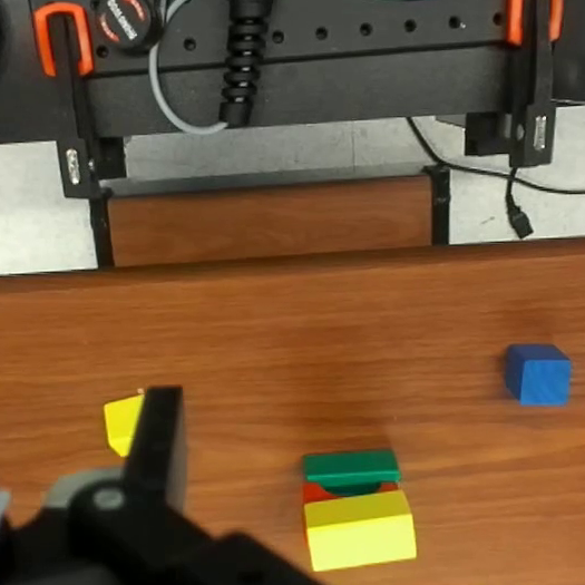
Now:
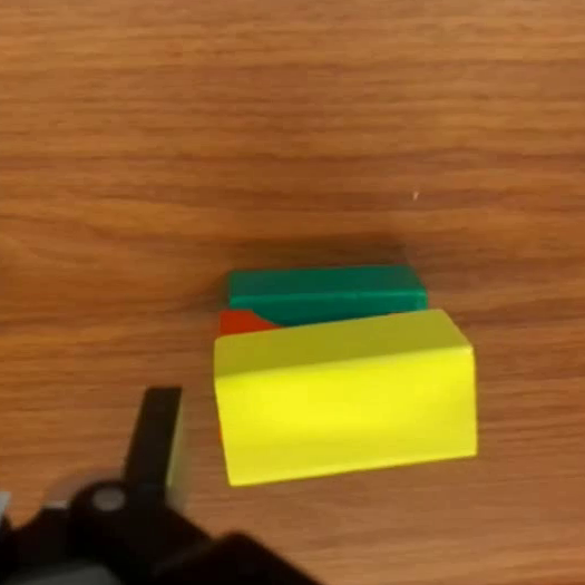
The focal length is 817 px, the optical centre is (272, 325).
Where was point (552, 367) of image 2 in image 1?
[468, 496]
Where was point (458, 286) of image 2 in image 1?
[417, 459]
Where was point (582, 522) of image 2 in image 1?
[491, 573]
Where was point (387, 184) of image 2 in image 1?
[380, 413]
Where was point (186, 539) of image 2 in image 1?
on the gripper
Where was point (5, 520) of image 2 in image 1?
on the gripper
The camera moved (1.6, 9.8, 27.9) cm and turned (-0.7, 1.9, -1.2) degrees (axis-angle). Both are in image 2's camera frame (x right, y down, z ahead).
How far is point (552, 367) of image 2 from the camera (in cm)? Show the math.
Match in image 1: (468, 496)
Lens distortion: small
Without the rotation = (468, 496) rotated by (0.7, -1.9, 1.2) degrees = (436, 488)
Parallax in y = 488 − 367 = 121 px
Pixels from centre = 488 − 325 = 163 px
Depth = (focal length × move down − pixels from centre × move ahead) / parallax = (817 × 9.8 − 163 × 27.9) / 121 = (8006.6 − 4547.7) / 121 = 3458.9 / 121 = 28.6 cm
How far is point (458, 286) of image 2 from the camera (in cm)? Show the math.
Match in image 1: (417, 459)
Lens distortion: small
Without the rotation = (417, 459) rotated by (0.7, -1.9, 1.2) degrees = (386, 451)
Parallax in y = 451 − 286 = 165 px
Pixels from centre = 451 − 325 = 126 px
Depth = (focal length × move down − pixels from centre × move ahead) / parallax = (817 × 9.8 − 126 × 27.9) / 165 = (8006.6 − 3515.4) / 165 = 4491.2 / 165 = 27.2 cm
